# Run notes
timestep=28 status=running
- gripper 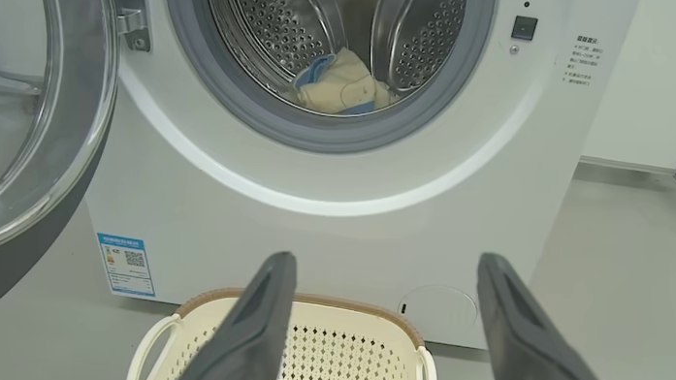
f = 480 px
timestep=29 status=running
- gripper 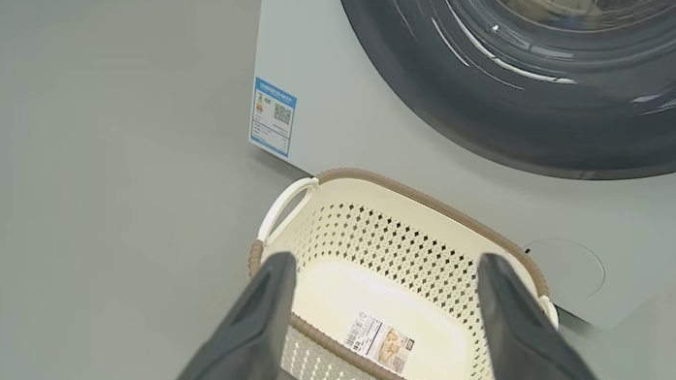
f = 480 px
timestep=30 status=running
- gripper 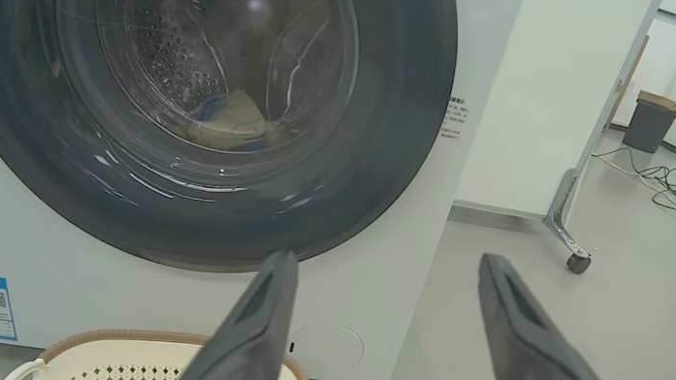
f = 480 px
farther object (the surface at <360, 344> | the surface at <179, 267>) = surface at <360, 344>
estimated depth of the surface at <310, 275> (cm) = 60.8
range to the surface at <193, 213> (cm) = 54.0
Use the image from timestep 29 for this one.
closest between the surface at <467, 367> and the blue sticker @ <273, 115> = surface at <467, 367>
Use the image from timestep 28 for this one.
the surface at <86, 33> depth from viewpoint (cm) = 40.3
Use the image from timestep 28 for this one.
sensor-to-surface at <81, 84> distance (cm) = 40.5
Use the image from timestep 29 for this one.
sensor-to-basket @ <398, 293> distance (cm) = 61.0
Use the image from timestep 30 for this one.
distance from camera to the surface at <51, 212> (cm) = 56.5
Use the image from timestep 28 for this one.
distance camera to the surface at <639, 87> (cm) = 108.2
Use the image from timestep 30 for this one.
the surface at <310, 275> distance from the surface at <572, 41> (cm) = 95.7
